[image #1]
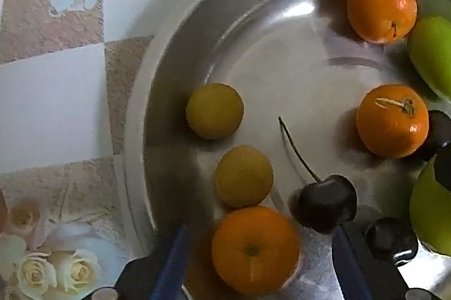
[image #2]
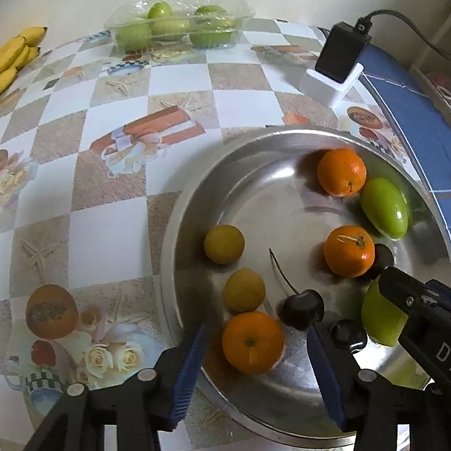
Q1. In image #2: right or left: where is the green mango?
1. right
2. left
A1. 1

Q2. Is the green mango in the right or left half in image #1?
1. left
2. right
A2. 2

